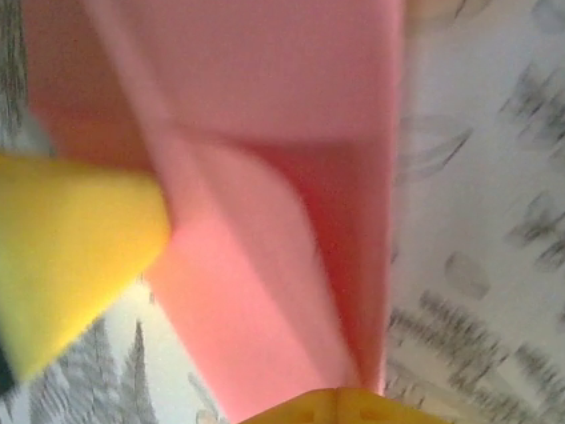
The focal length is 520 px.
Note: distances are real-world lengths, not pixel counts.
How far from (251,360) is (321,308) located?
0.025 m

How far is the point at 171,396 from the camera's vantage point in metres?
0.134

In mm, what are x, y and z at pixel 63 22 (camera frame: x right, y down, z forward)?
(-47, -41, 117)

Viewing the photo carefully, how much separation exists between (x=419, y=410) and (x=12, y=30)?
4.92 inches

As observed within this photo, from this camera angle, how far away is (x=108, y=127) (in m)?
0.117

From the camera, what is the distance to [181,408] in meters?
0.132

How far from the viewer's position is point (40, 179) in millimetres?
87

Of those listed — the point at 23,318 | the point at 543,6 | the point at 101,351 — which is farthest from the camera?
the point at 101,351

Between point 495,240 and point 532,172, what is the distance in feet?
0.036

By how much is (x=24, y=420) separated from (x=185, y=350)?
0.388 ft

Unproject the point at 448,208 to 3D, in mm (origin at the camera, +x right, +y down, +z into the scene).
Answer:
(24, 0, 73)

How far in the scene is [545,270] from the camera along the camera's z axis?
66 mm

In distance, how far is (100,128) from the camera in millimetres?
118

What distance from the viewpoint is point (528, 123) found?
6.3 centimetres

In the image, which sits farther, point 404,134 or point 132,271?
point 132,271

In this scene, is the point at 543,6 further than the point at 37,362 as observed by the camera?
No

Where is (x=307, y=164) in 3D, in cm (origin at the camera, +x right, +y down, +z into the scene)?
(0.4, -0.8, 8.4)

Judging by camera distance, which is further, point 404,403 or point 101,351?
point 101,351

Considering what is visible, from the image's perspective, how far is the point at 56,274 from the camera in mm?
88

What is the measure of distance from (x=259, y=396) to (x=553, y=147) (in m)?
0.076

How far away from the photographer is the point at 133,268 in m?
0.102

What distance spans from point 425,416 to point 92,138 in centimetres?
9.2

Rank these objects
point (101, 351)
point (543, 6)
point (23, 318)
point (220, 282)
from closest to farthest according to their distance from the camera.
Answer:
point (543, 6) < point (23, 318) < point (220, 282) < point (101, 351)
